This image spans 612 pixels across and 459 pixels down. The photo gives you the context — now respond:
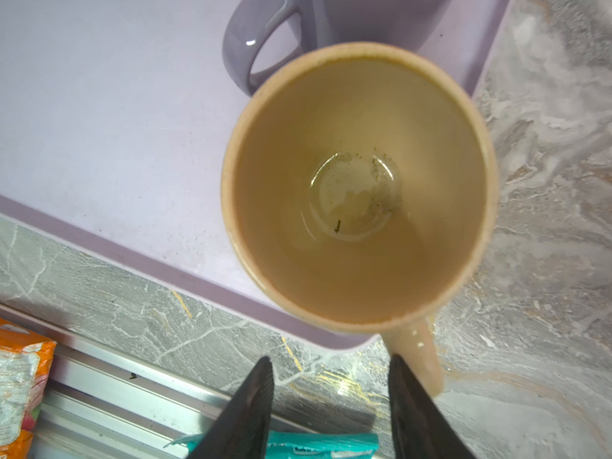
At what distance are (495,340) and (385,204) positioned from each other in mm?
116

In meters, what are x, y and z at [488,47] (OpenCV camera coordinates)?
(0.105, -0.098, 0.137)

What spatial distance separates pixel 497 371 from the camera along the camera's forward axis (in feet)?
0.546

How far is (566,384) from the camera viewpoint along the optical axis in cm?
16.0

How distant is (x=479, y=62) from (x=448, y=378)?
19.1cm

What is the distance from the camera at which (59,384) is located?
222 millimetres

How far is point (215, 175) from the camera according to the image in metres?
0.179

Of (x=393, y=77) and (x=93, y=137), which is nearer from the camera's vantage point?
(x=393, y=77)

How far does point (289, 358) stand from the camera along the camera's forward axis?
18.9 centimetres

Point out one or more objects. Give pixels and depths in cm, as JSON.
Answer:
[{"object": "beige cup", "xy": [356, 179], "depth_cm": 15.5}]

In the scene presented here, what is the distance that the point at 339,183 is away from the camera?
0.514 ft

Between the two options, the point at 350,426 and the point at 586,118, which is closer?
the point at 586,118

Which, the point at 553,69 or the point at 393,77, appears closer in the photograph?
the point at 393,77

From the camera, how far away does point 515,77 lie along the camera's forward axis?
144 millimetres

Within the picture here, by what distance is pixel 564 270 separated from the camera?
0.152m

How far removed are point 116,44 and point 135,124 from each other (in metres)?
0.049

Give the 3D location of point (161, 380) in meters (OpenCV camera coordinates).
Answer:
(-0.107, 0.106, 0.207)

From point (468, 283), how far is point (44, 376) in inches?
12.09
